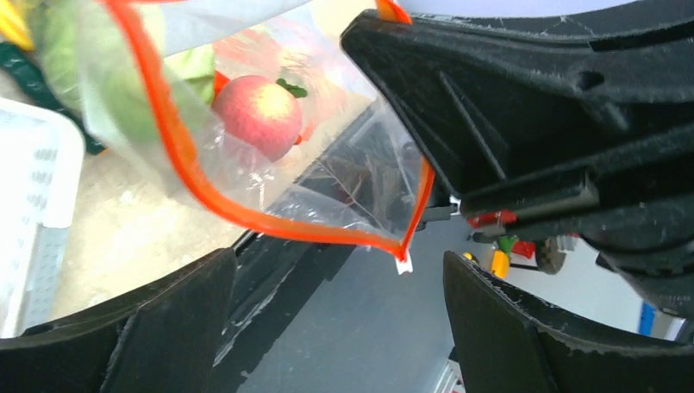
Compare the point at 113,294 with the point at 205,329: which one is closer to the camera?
point at 205,329
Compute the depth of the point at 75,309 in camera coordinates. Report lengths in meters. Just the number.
0.300
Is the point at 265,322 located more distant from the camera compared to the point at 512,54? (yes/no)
Yes.
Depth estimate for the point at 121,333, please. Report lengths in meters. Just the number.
0.075
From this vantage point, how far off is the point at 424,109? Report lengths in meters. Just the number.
0.144
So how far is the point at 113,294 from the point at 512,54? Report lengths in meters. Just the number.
0.346
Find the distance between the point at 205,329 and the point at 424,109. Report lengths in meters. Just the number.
0.109
